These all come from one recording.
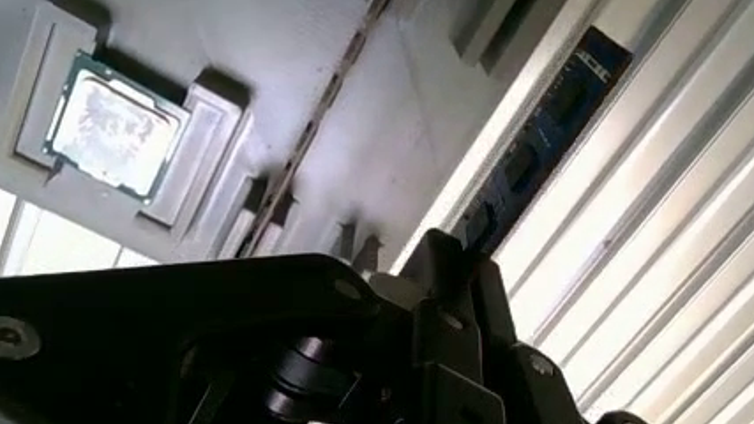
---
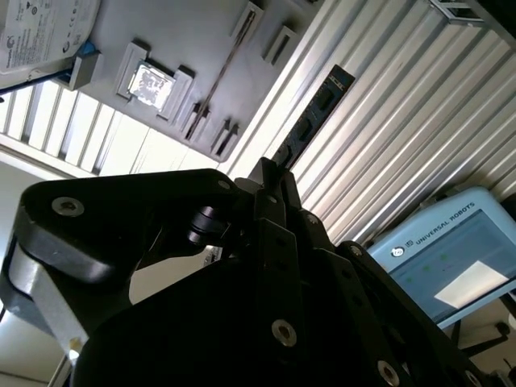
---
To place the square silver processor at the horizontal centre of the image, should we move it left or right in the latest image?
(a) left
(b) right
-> (b)
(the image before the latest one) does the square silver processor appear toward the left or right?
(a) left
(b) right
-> (a)
